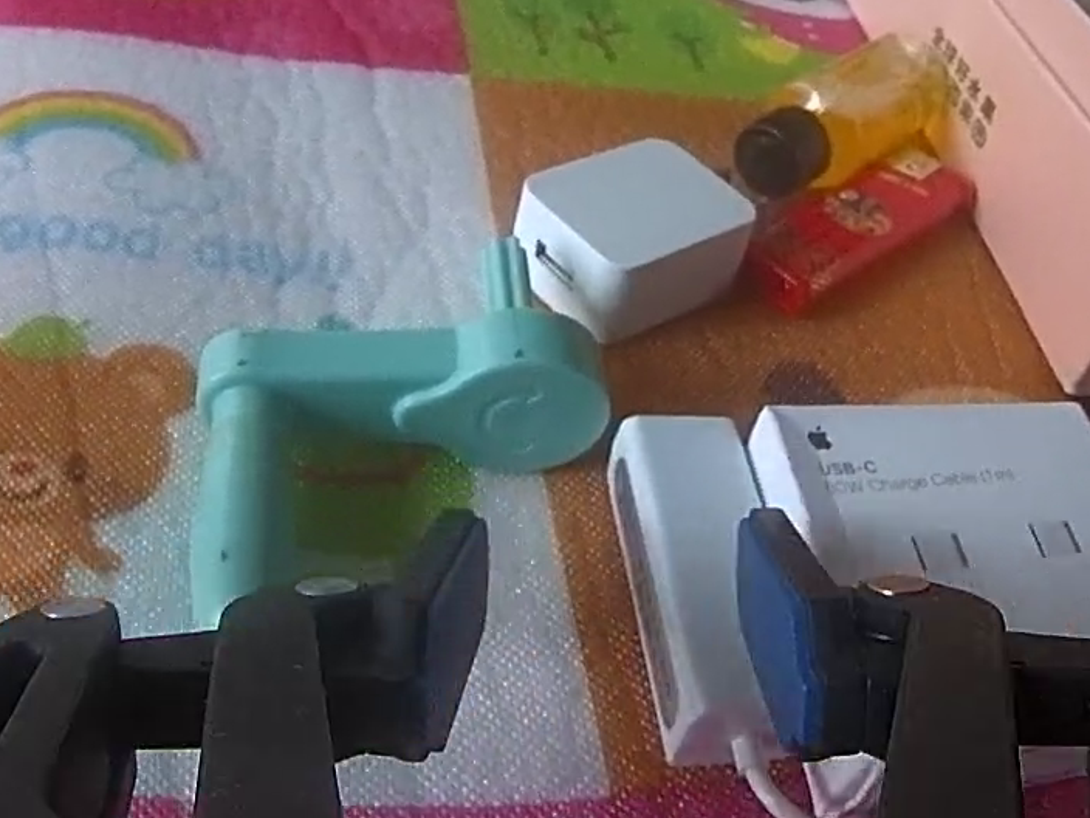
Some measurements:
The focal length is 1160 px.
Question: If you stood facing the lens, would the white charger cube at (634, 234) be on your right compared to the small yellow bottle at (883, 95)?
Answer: yes

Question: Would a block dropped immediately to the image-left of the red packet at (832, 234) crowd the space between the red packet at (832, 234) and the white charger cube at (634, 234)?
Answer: yes

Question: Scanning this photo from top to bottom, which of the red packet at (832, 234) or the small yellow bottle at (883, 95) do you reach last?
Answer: the red packet

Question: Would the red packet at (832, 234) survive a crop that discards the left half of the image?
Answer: yes

